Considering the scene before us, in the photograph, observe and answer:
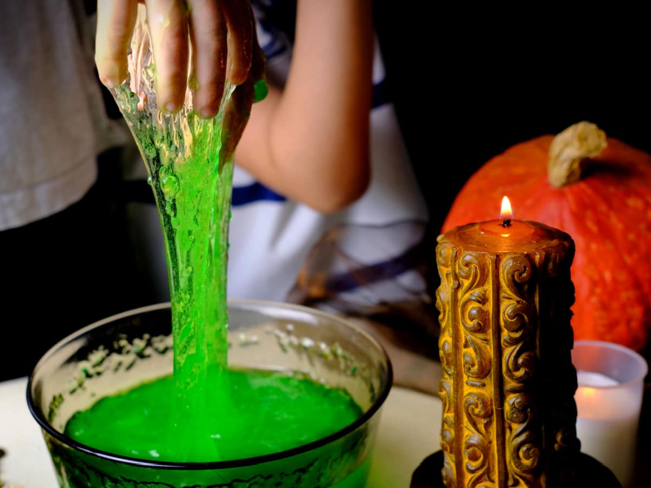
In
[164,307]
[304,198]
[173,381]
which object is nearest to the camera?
[173,381]

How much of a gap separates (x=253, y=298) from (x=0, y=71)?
1.82 feet

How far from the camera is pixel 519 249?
0.42 metres

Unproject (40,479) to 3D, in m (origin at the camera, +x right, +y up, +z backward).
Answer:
(-0.25, -0.21, -0.62)

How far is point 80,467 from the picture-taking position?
1.64 feet

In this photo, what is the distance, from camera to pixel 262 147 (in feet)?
3.74

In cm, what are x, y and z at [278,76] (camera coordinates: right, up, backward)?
(-8, 28, -121)

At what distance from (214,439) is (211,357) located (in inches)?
2.7

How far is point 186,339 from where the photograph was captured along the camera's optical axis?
545 millimetres

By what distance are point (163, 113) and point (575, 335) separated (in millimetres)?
530

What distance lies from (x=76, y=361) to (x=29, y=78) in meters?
0.58

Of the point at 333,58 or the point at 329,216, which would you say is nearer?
the point at 333,58

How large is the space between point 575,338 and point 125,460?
20.6 inches

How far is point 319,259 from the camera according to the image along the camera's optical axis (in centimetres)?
126

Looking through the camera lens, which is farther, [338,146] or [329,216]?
[329,216]

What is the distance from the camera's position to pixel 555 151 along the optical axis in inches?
29.7

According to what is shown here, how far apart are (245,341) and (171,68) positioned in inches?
14.4

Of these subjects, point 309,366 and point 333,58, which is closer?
point 309,366

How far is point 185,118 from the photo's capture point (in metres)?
0.48

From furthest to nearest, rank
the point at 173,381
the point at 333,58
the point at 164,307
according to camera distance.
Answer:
the point at 333,58
the point at 164,307
the point at 173,381

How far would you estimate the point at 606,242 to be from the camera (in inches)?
30.3

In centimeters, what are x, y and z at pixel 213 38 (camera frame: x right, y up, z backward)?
(-7, 12, -42)

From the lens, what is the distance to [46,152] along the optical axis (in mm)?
1066
